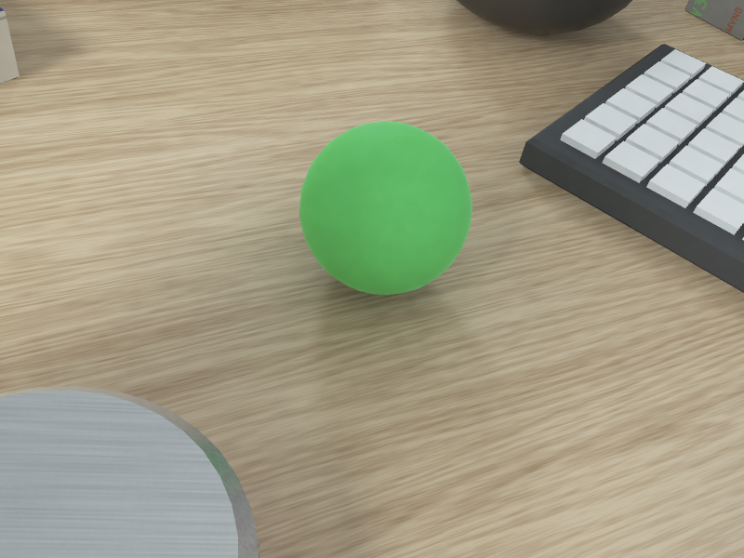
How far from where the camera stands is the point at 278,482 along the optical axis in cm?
18.8

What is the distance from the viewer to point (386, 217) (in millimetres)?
202

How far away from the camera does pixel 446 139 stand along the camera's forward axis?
306 millimetres

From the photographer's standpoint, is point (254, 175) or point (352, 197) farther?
point (254, 175)

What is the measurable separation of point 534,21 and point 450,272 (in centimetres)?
16.6

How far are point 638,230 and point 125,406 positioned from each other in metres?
0.199

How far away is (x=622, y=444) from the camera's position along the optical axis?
211 mm

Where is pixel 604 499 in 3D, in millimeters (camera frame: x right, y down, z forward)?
(62, 59, 198)

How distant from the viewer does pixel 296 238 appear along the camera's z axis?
252 millimetres

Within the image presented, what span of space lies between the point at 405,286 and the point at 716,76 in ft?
0.708

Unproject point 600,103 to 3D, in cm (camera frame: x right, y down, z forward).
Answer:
(9.7, -7.5, 31.6)

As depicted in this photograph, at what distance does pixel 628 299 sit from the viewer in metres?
0.254

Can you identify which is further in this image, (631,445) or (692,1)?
(692,1)

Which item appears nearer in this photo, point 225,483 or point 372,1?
point 225,483

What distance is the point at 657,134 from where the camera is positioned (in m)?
0.299

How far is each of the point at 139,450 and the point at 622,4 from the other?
1.027 ft

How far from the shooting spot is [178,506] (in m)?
0.144
